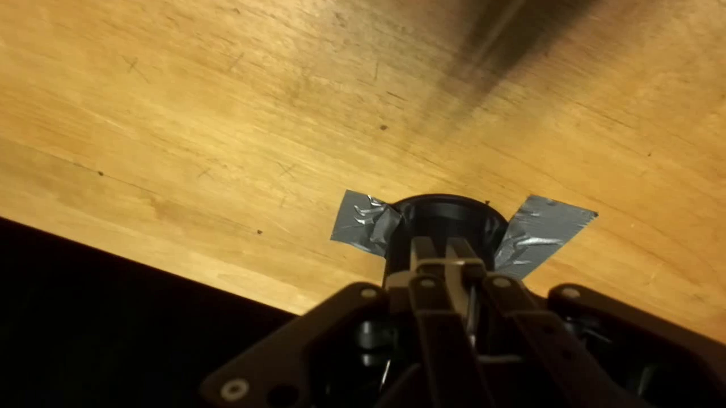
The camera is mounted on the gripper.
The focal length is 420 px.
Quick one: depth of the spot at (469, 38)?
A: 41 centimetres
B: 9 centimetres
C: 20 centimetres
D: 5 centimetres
C
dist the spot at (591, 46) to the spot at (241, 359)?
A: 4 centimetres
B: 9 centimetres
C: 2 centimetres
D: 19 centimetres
D
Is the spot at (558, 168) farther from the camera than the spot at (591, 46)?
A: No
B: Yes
B
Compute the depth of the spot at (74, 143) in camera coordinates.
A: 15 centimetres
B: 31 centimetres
B
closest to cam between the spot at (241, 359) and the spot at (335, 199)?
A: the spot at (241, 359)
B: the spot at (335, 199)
A
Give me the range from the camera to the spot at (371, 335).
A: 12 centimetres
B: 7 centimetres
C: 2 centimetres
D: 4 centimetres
A
